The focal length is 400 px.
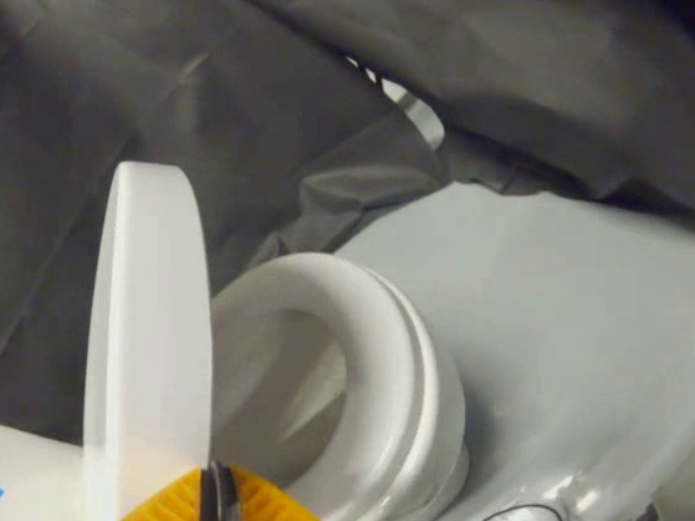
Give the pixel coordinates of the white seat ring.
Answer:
(366, 381)

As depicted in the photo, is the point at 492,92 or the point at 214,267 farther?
the point at 214,267

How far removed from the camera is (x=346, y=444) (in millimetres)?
266

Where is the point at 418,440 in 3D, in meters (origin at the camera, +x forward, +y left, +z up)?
(0.251, -0.058, -0.137)

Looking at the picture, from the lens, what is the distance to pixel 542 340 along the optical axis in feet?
1.96

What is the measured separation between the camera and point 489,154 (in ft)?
2.88

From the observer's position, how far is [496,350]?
64.5cm

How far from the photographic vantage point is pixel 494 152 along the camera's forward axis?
0.85 meters

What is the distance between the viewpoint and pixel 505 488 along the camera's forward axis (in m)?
0.46

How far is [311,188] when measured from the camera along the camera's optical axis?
1.08 metres

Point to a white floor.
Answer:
(583, 332)

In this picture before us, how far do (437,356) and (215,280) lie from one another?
2.924ft

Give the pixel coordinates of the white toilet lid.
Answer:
(148, 332)

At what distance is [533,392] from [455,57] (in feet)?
1.95

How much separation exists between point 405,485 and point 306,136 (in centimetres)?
93.3

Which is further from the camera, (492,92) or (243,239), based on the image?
(243,239)

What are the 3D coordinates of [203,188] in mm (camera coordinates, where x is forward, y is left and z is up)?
(949, 349, 215)

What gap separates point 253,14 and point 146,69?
29.2 cm

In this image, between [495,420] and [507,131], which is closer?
[495,420]

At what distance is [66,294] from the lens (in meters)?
0.81
